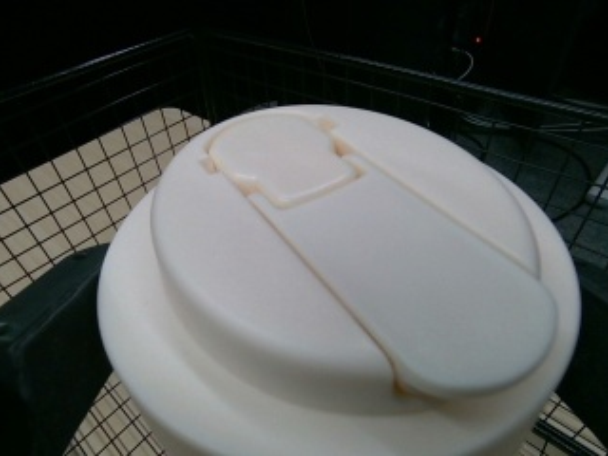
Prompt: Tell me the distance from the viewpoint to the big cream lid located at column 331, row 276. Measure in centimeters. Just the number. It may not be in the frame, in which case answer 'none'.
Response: 5.9

